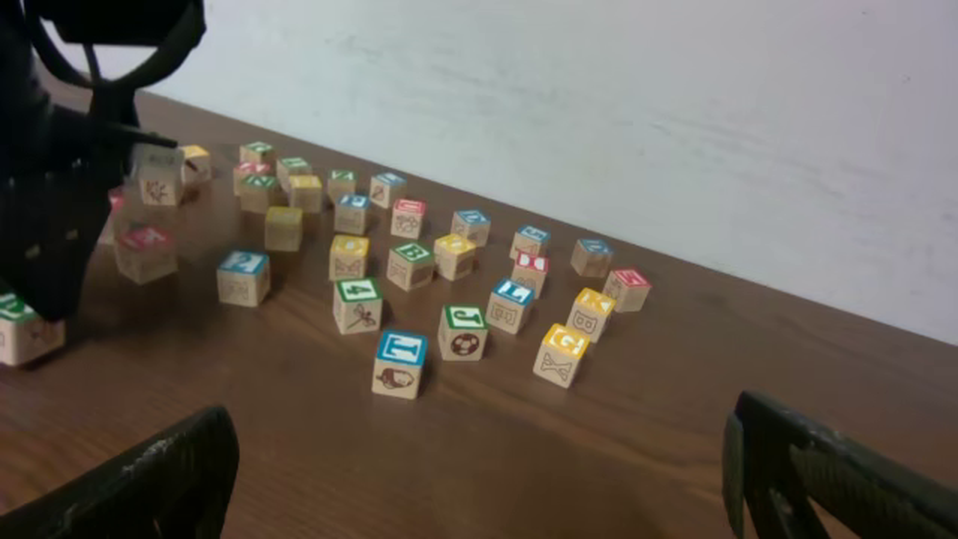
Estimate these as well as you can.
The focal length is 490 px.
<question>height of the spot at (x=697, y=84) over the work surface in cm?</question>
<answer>Its height is 19.8cm.</answer>
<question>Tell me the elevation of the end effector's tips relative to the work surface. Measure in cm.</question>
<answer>The drop is 17.0cm.</answer>
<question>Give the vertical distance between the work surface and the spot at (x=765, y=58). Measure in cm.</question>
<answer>Its height is 23.7cm.</answer>
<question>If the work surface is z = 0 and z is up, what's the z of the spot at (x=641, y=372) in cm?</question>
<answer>Its height is 0.0cm.</answer>
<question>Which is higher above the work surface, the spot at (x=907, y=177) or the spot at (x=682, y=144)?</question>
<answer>The spot at (x=907, y=177) is higher.</answer>
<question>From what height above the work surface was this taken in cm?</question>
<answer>It's 24.7cm up.</answer>
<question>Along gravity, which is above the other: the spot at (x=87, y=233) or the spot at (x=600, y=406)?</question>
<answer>It's the spot at (x=87, y=233).</answer>
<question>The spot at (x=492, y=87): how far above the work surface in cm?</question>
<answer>It's 13.8cm up.</answer>
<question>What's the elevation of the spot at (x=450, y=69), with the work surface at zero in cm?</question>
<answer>It's 14.6cm up.</answer>
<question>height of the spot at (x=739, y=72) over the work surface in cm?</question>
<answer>Its height is 21.8cm.</answer>
